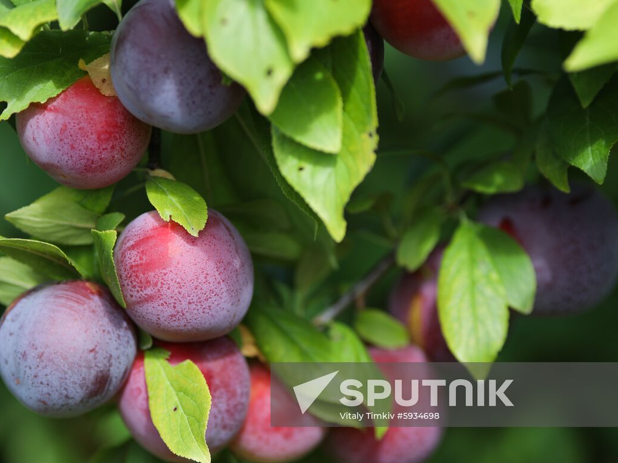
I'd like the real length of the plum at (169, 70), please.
0.040 meters
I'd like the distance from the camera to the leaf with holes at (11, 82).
0.344 meters
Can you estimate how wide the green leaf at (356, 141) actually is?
0.028 meters
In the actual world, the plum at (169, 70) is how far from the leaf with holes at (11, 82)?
0.051 meters
